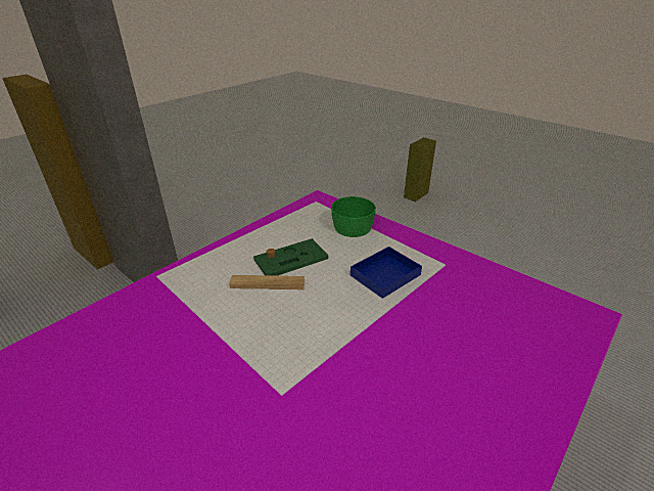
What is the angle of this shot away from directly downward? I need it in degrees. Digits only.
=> 56
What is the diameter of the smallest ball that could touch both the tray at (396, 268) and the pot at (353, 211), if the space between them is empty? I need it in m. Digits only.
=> 0.096
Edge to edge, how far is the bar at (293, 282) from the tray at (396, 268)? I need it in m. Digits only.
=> 0.106
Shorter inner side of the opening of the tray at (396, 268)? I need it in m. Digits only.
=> 0.099
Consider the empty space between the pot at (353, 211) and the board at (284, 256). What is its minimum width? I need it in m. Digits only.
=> 0.076
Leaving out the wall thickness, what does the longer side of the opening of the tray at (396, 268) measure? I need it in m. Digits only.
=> 0.122
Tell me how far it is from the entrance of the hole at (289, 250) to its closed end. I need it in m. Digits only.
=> 0.007
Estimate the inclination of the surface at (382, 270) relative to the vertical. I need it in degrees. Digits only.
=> 90
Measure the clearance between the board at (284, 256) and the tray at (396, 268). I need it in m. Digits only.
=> 0.082
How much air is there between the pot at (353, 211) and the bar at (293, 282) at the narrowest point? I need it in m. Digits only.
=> 0.204
